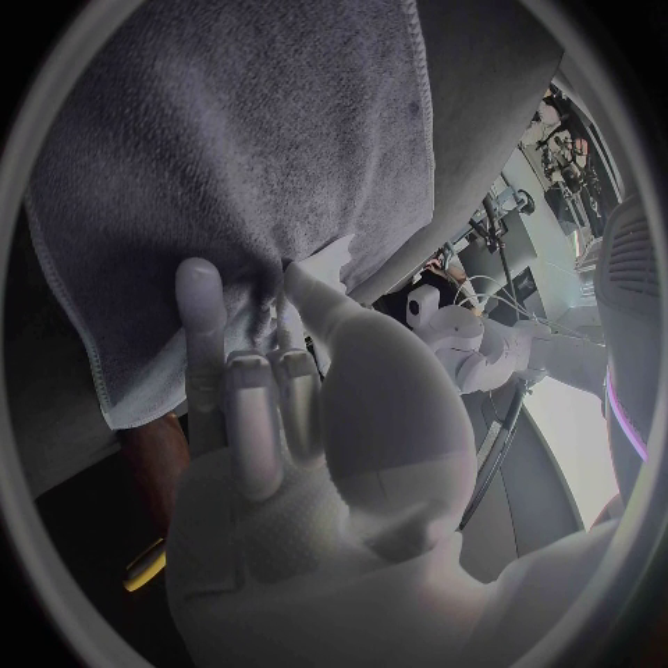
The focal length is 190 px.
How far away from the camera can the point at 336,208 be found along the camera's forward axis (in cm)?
10.0

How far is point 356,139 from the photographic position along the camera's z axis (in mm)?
64

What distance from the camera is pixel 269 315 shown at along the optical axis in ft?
0.511

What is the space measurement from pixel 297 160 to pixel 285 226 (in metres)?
0.032

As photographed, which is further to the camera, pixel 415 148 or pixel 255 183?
pixel 415 148

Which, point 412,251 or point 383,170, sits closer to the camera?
point 383,170

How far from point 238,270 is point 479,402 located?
2744 millimetres

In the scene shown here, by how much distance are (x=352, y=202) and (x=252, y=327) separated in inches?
4.74

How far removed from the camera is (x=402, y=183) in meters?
0.113

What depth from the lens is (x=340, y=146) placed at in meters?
0.064

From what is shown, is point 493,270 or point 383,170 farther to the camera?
point 493,270

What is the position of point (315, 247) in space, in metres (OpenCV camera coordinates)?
(-0.010, -0.048, 0.125)

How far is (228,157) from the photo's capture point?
1.67 inches

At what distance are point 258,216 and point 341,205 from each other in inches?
2.07

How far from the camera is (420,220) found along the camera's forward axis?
20.4 centimetres

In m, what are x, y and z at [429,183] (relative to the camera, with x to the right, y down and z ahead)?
(0.087, -0.106, 0.130)

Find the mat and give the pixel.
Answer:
[210, 139]

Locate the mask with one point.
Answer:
(315, 269)

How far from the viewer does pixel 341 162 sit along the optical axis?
0.235 feet
